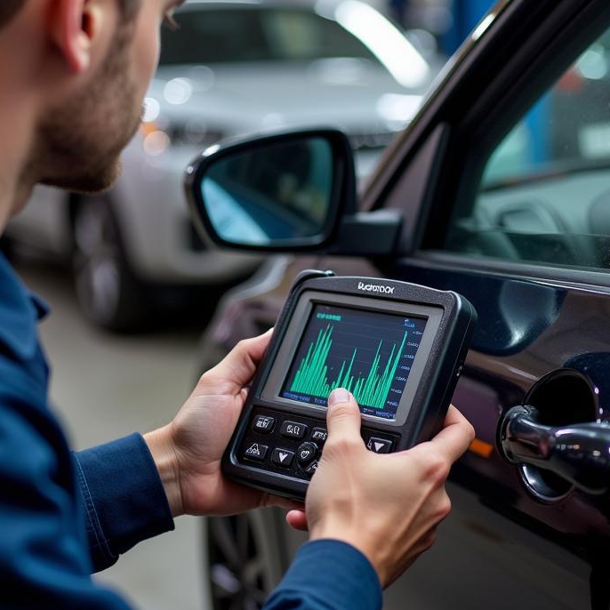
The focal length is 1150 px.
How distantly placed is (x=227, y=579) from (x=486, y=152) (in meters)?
1.02

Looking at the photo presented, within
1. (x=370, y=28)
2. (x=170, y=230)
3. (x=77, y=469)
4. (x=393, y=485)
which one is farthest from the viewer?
(x=370, y=28)

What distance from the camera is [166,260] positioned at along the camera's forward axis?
459 centimetres

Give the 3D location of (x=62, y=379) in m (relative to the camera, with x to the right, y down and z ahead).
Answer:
(-0.96, 0.29, 4.59)

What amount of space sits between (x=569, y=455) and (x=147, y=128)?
3.87 metres

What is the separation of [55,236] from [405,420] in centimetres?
459

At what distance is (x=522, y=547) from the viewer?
1.10 meters

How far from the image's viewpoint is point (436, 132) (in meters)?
1.52

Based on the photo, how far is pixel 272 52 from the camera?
223 inches

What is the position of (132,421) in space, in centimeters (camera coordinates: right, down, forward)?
(-60, 40, 402)

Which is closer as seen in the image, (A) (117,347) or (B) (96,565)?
(B) (96,565)

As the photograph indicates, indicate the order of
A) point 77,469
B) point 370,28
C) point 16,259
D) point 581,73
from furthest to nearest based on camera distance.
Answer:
point 16,259, point 370,28, point 581,73, point 77,469

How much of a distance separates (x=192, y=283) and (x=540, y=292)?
143 inches

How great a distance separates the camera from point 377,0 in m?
19.1

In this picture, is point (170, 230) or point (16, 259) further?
point (16, 259)

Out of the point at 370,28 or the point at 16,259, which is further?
the point at 16,259

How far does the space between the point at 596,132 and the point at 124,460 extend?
86 centimetres

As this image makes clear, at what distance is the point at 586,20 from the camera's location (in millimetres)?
1308

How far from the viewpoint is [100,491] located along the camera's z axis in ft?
4.03

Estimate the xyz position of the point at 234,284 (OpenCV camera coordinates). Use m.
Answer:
(-0.32, -0.09, 5.17)

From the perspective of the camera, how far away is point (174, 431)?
49.9 inches

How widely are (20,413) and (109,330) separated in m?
4.44

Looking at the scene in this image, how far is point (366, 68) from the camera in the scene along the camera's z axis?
18.2 ft
